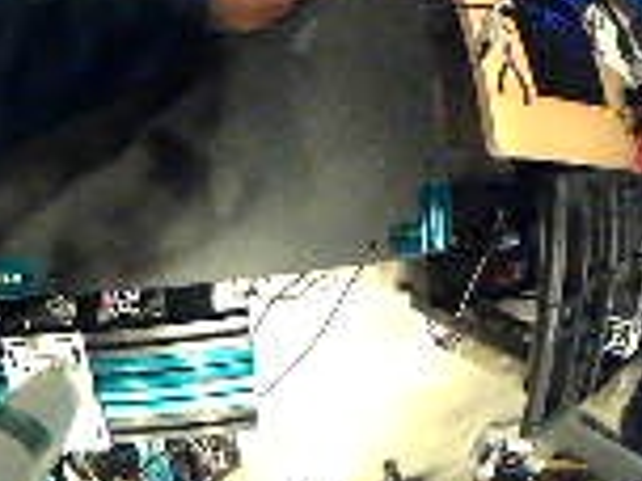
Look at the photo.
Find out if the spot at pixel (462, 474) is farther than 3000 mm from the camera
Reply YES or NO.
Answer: NO
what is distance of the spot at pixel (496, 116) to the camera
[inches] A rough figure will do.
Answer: Depth: 18 in.
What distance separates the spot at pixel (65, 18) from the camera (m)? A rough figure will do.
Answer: Roughly 0.13 m from the viewpoint.
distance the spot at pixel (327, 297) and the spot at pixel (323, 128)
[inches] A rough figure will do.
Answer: I get 34 in.
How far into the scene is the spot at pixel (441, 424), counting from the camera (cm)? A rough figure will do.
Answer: Around 148 cm.
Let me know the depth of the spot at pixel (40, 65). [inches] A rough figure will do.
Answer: It's roughly 5 in from the lens.
